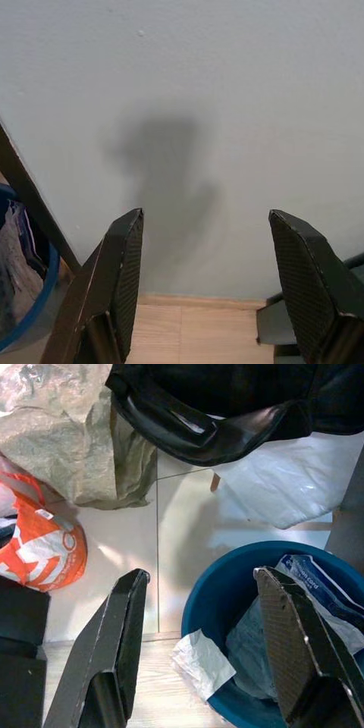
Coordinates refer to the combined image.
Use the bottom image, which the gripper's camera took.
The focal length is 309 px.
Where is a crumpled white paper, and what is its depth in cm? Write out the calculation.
Location: (201, 663)
Edges: (180, 639), (222, 685)
Apparent size = sqrt((222 - 180)^2 + (685 - 639)^2) = 62 px
True size: about 9.8 cm
Depth = focal length * true size / apparent size = 309 * 9.8 / 62 = 48.8 cm
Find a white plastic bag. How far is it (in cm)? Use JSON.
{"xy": [285, 477], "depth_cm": 57.4}
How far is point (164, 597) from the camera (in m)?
0.85
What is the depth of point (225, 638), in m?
0.73
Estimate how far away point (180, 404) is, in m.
0.50
